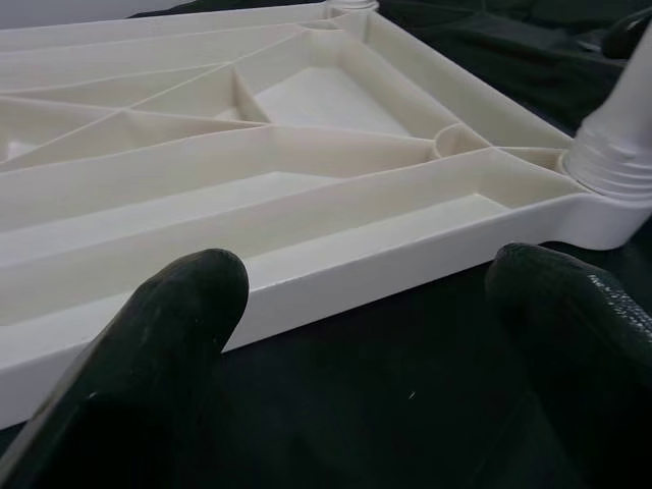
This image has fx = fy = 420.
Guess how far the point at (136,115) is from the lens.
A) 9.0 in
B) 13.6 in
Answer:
A
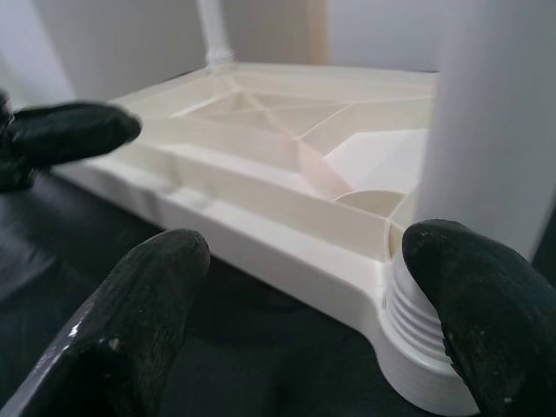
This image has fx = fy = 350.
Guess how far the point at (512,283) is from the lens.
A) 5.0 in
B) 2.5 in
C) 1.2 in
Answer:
B
